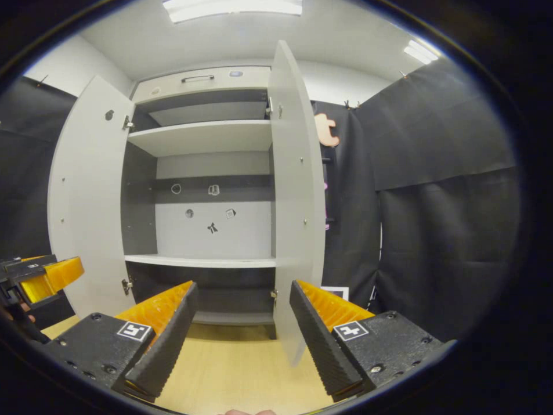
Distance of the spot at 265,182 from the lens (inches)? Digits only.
29.7

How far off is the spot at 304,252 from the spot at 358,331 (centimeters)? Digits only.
19.4

